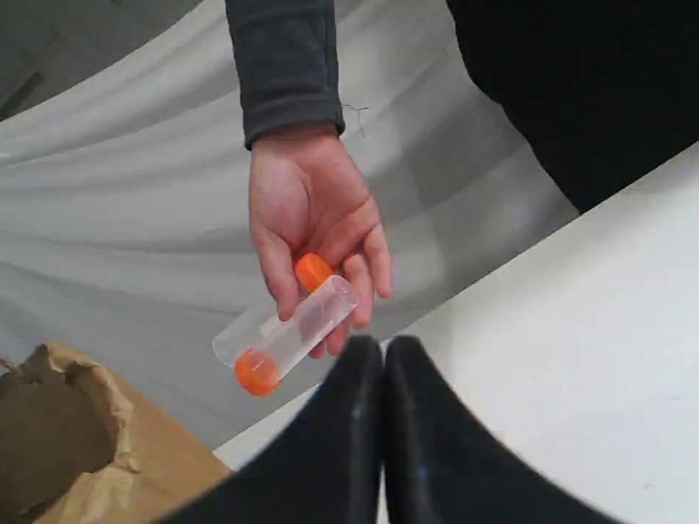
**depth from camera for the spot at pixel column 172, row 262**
About 1454 millimeters.

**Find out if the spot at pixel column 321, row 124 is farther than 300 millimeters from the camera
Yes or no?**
yes

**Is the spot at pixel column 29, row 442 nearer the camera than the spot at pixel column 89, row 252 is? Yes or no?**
yes

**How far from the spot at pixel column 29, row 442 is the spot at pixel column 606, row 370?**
Roughly 358 millimeters in a straight line.

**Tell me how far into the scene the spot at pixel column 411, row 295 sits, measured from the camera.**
Looks like 1398 millimeters.

